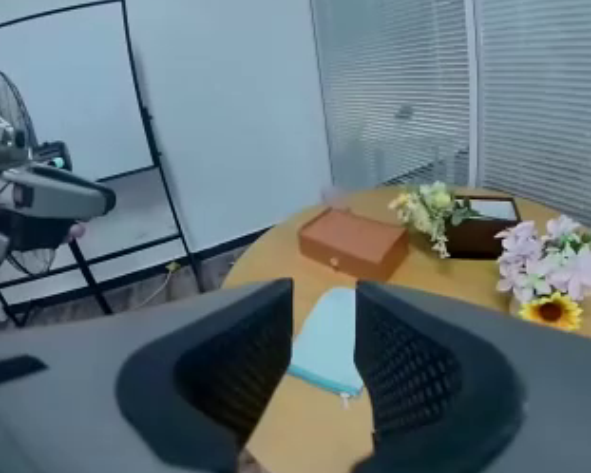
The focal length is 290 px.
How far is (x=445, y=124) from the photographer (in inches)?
39.28

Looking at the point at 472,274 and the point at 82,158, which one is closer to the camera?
the point at 472,274

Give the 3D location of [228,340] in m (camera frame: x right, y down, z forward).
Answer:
(-0.019, 0.030, 0.084)

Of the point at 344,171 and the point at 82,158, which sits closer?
the point at 82,158

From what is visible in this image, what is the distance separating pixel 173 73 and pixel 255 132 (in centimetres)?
67.9

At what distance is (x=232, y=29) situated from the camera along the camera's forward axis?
1.537m

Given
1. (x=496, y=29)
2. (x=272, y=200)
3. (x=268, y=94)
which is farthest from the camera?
(x=272, y=200)

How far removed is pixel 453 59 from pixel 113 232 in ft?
7.051

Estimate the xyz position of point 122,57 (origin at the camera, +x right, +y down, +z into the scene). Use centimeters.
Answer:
(-95.5, -86.8, 121.7)

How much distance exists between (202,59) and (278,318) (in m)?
1.945

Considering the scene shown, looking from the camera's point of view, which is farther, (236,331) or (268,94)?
(268,94)

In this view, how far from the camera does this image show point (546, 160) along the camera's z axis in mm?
697

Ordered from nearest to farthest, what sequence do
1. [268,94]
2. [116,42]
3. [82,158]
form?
[116,42]
[82,158]
[268,94]

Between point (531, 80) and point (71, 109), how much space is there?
2.043 m

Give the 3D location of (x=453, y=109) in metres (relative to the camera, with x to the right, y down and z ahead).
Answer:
(0.614, -0.466, 0.928)

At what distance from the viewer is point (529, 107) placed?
26.17 inches

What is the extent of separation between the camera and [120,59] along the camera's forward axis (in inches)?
47.88

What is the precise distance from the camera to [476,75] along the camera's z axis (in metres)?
0.763

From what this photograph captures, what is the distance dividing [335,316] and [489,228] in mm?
414

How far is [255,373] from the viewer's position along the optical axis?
100 millimetres

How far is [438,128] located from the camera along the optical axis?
1042mm

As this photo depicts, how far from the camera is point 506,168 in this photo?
844 millimetres

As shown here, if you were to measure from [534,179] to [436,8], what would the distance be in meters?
0.738
